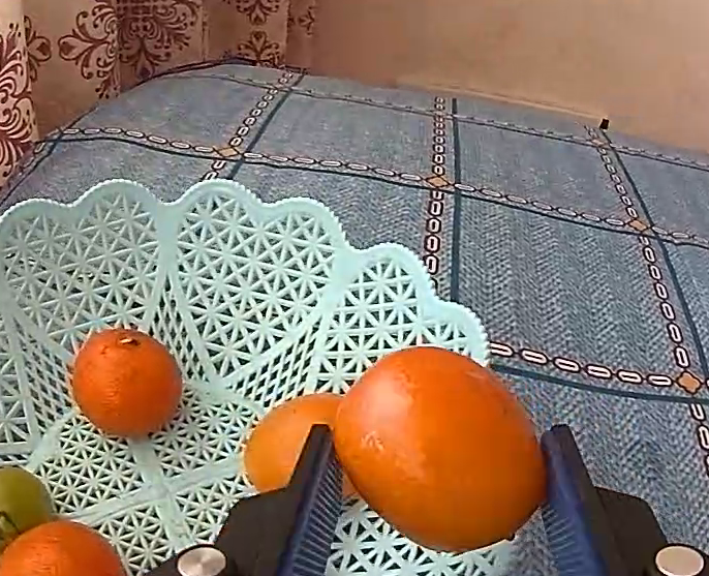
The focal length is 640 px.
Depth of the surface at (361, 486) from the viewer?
4.3 in

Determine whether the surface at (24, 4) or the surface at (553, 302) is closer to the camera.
The surface at (553, 302)

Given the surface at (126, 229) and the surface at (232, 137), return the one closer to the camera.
The surface at (126, 229)

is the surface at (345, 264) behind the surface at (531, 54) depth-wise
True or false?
False

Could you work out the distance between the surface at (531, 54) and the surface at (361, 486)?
45.0 in

